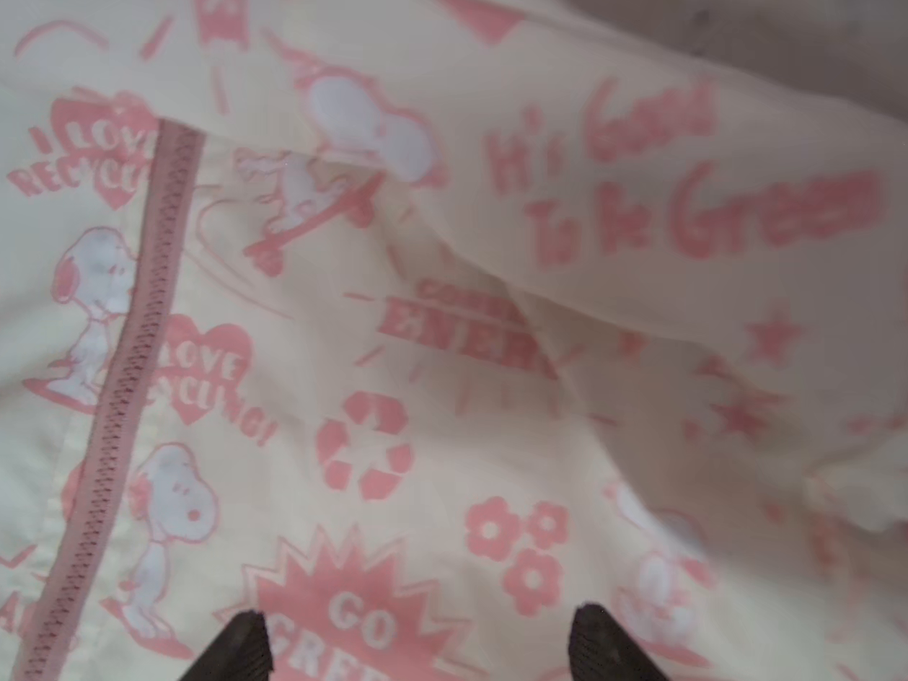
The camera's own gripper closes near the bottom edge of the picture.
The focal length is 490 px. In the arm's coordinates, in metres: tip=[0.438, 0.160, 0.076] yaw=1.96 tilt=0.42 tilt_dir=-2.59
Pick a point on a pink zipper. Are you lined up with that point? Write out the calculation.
Pink zipper: pixel (50, 631)
Where the gripper would land: (428, 545)
Offset right in the picture ≈ -0.120 m
Offset up in the picture ≈ -0.027 m
Picture right, in the arm's axes = (cos(yaw), sin(yaw)) = (cos(1.96), sin(1.96)) = (-0.379, 0.925)
Picture up, in the arm's axes = (-sin(yaw), cos(yaw)) = (-0.925, -0.379)
Move = offset right × picture right + offset up × picture up = -0.120 × (-0.379, 0.925) + (-0.027) × (-0.925, -0.379) = (0.070, -0.101) m
Goal = tip + move = (0.438, 0.160) + (0.070, -0.101) = (0.508, 0.059) m
Length of the move = √(0.070² + (-0.101)²) = 0.123 m
Lined up (within 0.02 m)? 0.123 ≥ 0.02, so no
